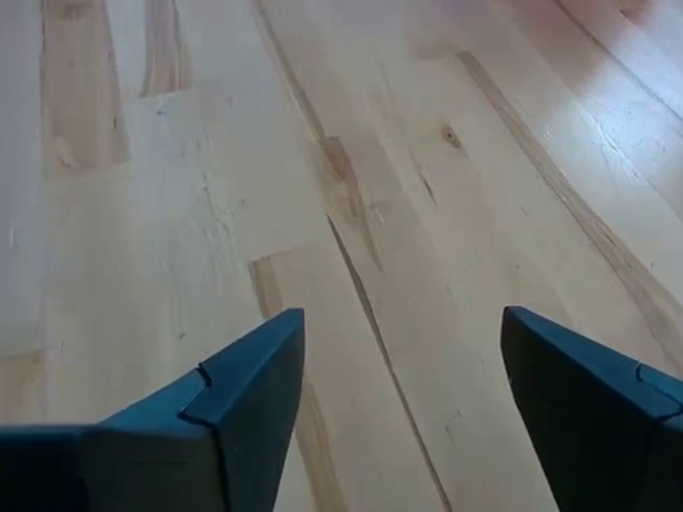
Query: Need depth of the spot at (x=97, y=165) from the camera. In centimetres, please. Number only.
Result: 25.1
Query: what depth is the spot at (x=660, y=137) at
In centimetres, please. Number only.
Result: 26.3
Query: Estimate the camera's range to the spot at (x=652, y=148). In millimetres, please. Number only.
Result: 259
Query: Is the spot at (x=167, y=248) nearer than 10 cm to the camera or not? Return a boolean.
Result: False
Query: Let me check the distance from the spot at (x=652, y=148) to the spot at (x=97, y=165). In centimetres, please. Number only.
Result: 31.1
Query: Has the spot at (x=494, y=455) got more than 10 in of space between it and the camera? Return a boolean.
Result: False
